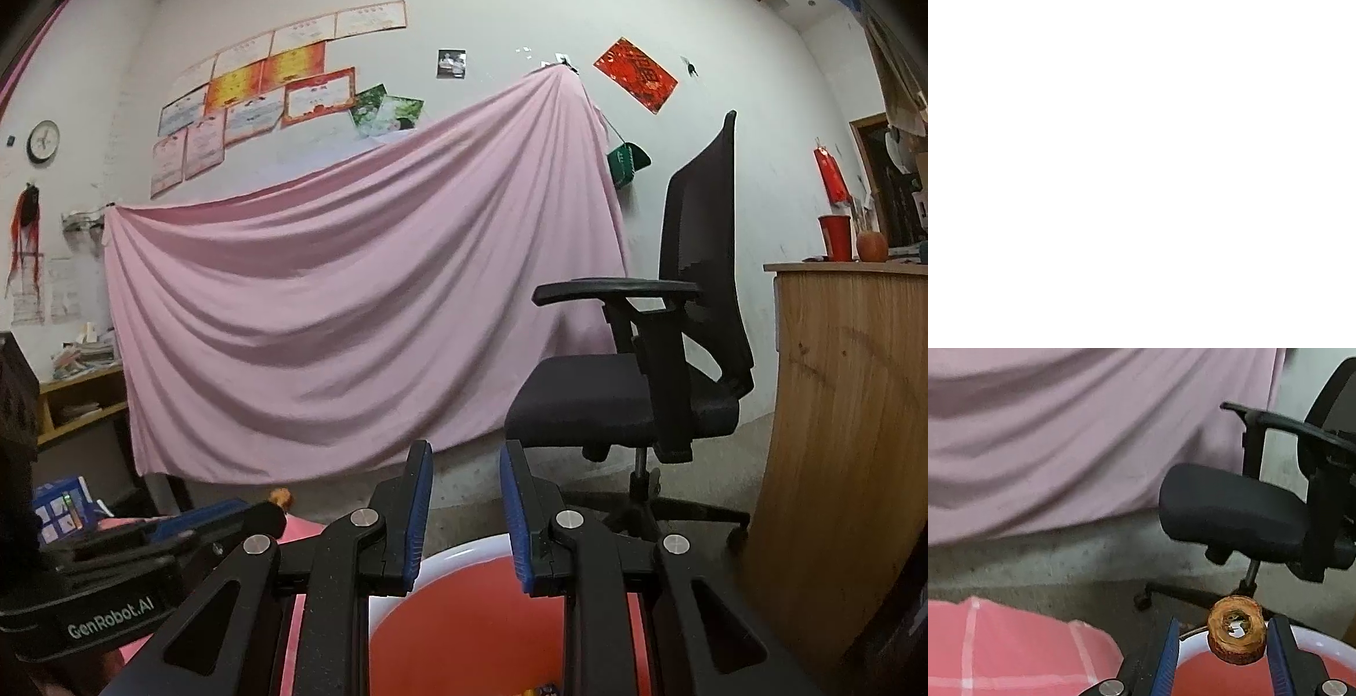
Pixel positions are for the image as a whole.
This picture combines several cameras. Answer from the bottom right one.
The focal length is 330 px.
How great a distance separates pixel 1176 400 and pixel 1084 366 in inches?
12.06

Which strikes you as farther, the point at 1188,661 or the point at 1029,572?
the point at 1029,572

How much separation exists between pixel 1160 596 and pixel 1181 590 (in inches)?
6.57

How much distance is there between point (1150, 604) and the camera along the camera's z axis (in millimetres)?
1102

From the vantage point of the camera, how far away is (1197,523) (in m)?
0.595

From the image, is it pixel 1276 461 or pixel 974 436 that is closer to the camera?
pixel 974 436

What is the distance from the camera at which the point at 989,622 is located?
27.4 centimetres

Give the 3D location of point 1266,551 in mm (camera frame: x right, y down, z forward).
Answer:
(223, 52, 566)

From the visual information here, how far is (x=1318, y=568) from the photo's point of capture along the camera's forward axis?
20.62 inches

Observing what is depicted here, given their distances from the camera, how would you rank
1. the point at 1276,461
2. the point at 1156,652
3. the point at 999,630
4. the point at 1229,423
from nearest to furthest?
the point at 1156,652 < the point at 999,630 < the point at 1229,423 < the point at 1276,461

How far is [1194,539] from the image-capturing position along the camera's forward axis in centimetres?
60.3

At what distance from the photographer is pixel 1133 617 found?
41.88 inches

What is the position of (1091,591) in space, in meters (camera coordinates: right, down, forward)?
(-0.187, 0.245, 1.171)

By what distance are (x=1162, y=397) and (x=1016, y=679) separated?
0.896 m

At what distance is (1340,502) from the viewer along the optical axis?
1.545ft

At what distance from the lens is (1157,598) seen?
1.147 m

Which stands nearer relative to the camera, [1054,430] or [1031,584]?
[1054,430]

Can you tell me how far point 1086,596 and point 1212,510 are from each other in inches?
27.13

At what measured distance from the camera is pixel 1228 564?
4.538 feet

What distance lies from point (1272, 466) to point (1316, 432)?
0.887 meters

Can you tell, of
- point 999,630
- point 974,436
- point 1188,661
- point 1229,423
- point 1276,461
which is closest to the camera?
point 999,630

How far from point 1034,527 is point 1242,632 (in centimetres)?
94.8

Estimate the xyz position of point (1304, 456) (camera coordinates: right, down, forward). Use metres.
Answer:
(0.481, -0.205, 0.899)
